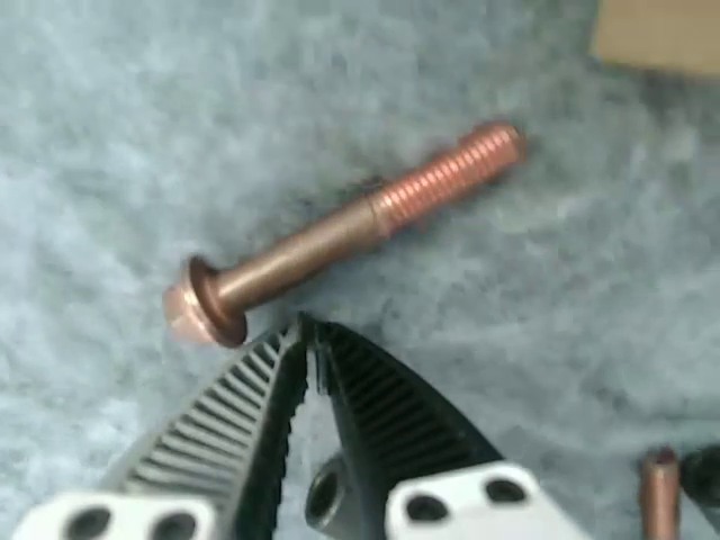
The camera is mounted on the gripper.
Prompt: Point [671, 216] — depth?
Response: 10.4 cm.

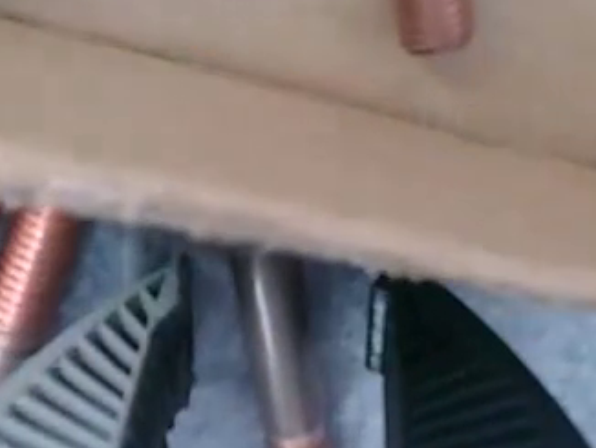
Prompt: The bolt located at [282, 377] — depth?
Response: 11.8 cm.

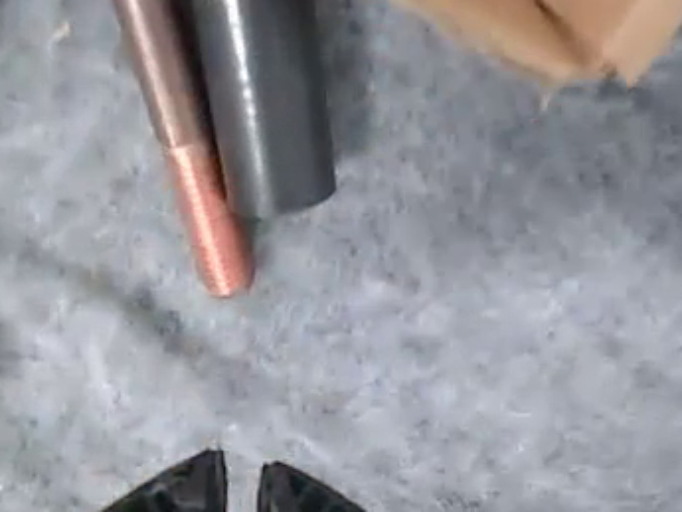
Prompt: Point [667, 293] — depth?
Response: 16.7 cm.

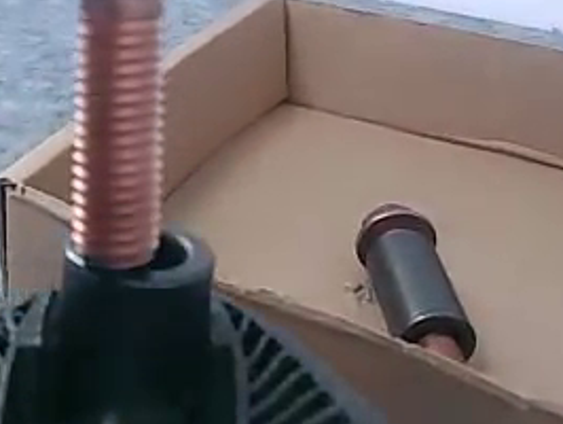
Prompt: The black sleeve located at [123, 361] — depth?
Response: 10.7 cm.

